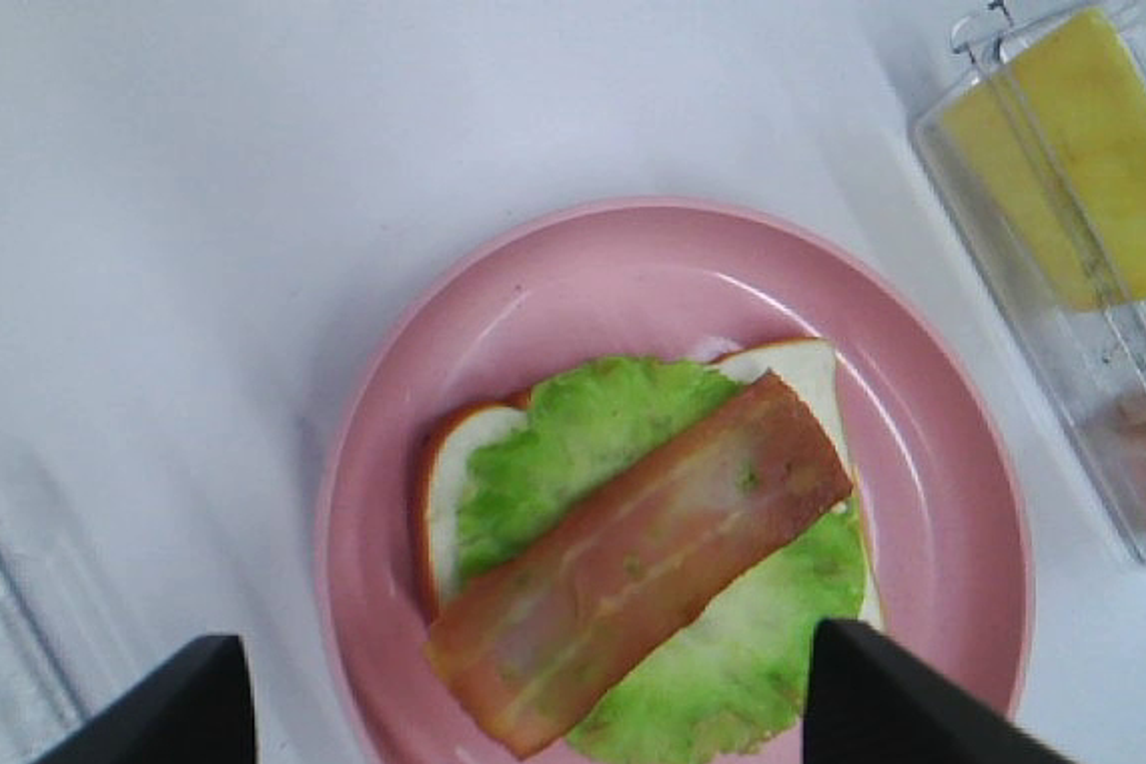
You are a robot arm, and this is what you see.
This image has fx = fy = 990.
Input: From where this photo was taken, how far away is the strip, in mm?
Output: Depth: 260 mm.
Input: Width of the strip please. (in mm)
Output: About 43 mm.
Input: What length does the strip have, in mm?
Output: It comes to about 124 mm.
